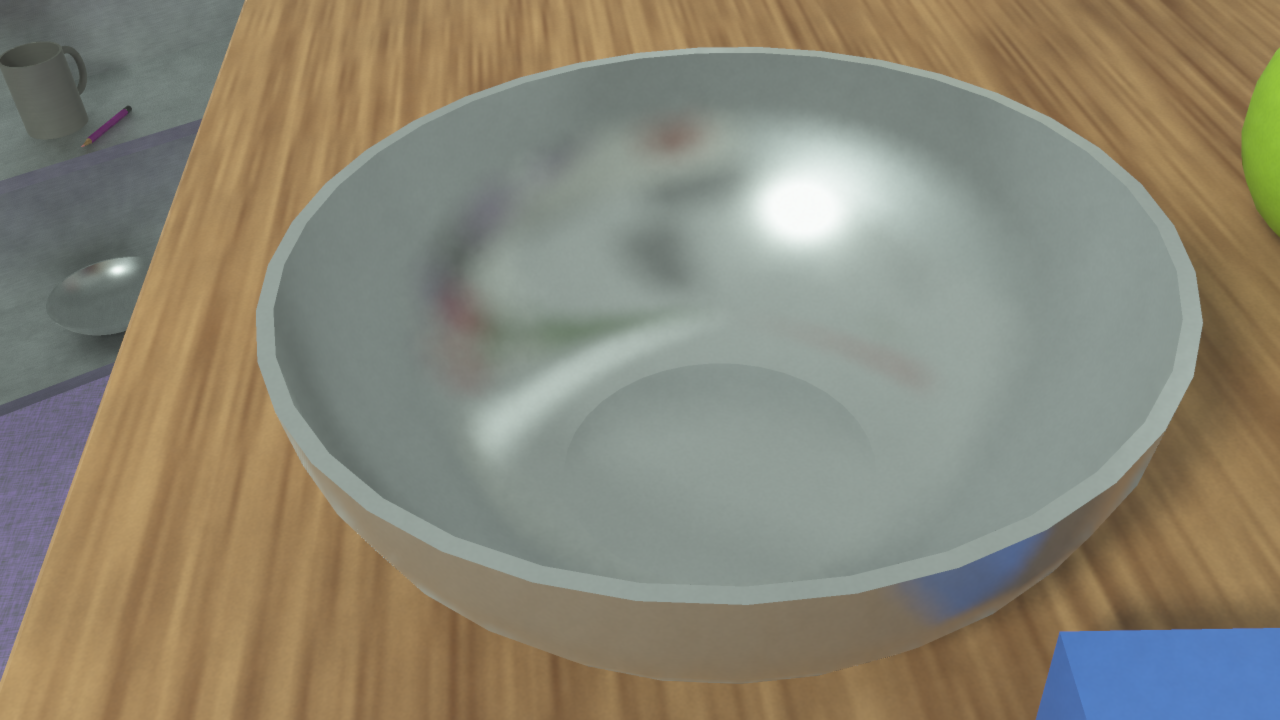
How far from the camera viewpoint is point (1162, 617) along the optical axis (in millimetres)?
221

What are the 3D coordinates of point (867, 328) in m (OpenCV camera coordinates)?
(0.052, -0.007, 0.274)

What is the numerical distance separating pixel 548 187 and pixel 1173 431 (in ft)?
0.488

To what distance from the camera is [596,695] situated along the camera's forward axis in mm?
214

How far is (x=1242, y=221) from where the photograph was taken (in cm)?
31.7

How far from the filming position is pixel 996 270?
0.258m

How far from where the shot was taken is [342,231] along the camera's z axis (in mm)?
242

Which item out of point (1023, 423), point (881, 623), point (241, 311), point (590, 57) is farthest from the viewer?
point (590, 57)

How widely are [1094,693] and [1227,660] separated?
0.069ft

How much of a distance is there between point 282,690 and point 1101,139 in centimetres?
27.1

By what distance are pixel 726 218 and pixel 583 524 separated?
0.291 ft

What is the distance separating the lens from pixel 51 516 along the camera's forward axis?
1.528m

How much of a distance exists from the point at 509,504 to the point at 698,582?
4.2 cm

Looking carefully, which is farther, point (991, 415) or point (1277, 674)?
point (991, 415)

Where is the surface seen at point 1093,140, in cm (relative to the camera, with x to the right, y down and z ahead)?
(13.3, -6.4, 35.3)

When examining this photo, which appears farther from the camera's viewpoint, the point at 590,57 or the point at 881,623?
the point at 590,57

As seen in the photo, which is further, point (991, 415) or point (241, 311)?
point (241, 311)

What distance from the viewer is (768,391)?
0.268 meters

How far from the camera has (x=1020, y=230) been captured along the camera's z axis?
0.834 ft

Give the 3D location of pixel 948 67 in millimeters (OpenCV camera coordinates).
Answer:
(101, -95, 393)

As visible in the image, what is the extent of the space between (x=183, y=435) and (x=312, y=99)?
16.3cm

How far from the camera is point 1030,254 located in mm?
252

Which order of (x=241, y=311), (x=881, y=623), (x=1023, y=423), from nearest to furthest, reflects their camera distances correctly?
(x=881, y=623), (x=1023, y=423), (x=241, y=311)
